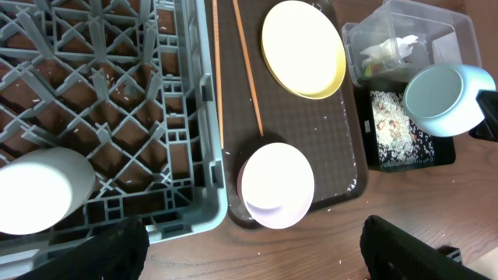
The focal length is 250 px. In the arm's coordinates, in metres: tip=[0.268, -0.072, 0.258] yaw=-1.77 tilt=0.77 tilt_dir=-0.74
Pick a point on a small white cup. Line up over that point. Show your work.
Small white cup: at (47, 179)
Going straight down, the gripper lands at: (159, 199)
Offset right in the picture ≈ -0.098 m
Offset up in the picture ≈ 0.021 m
Picture right, in the arm's axes = (cos(yaw), sin(yaw)) = (cos(-1.77), sin(-1.77)) = (-0.198, -0.980)
Picture up, in the arm's axes = (-sin(yaw), cos(yaw)) = (0.980, -0.198)
Move = offset right · picture right + offset up · picture up = -0.098 · (-0.198, -0.980) + 0.021 · (0.980, -0.198) = (0.040, 0.092) m
Goal = tip + move = (0.268, -0.072) + (0.040, 0.092) = (0.308, 0.020) m
Length of the move = √(0.040² + 0.092²) = 0.100 m
Lined up already (within 0.02 m)? 0.100 ≥ 0.02, so no
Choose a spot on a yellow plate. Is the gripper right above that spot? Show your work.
Yellow plate: at (301, 43)
Going straight down, the gripper lands at: (159, 199)
Offset right in the picture ≈ 0.229 m
Offset up in the picture ≈ 0.282 m
Picture right, in the arm's axes = (cos(yaw), sin(yaw)) = (cos(-1.77), sin(-1.77)) = (-0.198, -0.980)
Picture up, in the arm's axes = (-sin(yaw), cos(yaw)) = (0.980, -0.198)
Move = offset right · picture right + offset up · picture up = 0.229 · (-0.198, -0.980) + 0.282 · (0.980, -0.198) = (0.231, -0.280) m
Goal = tip + move = (0.268, -0.072) + (0.231, -0.280) = (0.499, -0.352) m
Length of the move = √(0.231² + (-0.280)²) = 0.363 m
Lined up (within 0.02 m)? 0.363 ≥ 0.02, so no
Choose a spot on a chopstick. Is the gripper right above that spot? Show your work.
Chopstick: at (253, 94)
Going straight down, the gripper lands at: (159, 199)
Offset right in the picture ≈ 0.132 m
Offset up in the picture ≈ 0.164 m
Picture right, in the arm's axes = (cos(yaw), sin(yaw)) = (cos(-1.77), sin(-1.77)) = (-0.198, -0.980)
Picture up, in the arm's axes = (-sin(yaw), cos(yaw)) = (0.980, -0.198)
Move = offset right · picture right + offset up · picture up = 0.132 · (-0.198, -0.980) + 0.164 · (0.980, -0.198) = (0.135, -0.162) m
Goal = tip + move = (0.268, -0.072) + (0.135, -0.162) = (0.403, -0.234) m
Length of the move = √(0.135² + (-0.162)²) = 0.211 m
Lined up (within 0.02 m)? 0.211 ≥ 0.02, so no
